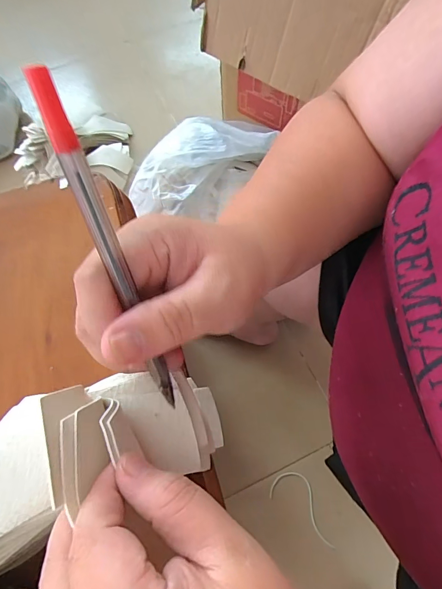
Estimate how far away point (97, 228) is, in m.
0.14
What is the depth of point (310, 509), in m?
0.63
